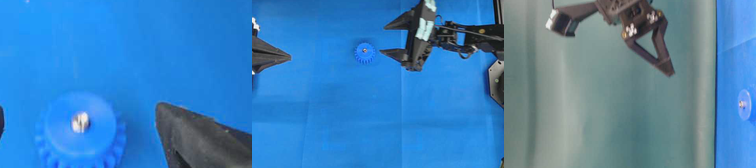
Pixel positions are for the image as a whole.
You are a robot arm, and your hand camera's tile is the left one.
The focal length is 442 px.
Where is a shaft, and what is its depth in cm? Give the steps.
Location: (80, 121)
Endpoints: (80, 112), (80, 132)
Span in pixels = 132 - 112 = 20 px
Physical span ~ 1.4 cm
Depth = focal length * physical span / span in pixels = 442 * 1.4 / 20 = 30.9 cm
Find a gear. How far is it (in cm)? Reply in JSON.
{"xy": [81, 143], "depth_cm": 28.8}
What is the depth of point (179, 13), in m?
0.395
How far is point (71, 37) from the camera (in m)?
0.381
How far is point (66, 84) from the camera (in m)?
0.358
